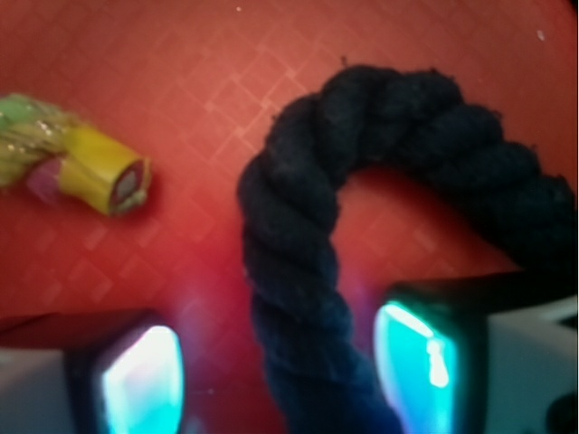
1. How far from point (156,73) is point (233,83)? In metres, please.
~0.022 metres
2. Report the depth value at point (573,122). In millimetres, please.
Depth: 86 millimetres.
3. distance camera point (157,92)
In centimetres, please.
Depth: 8.4 centimetres.
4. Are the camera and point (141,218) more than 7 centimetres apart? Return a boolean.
True
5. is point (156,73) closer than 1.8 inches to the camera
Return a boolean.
False
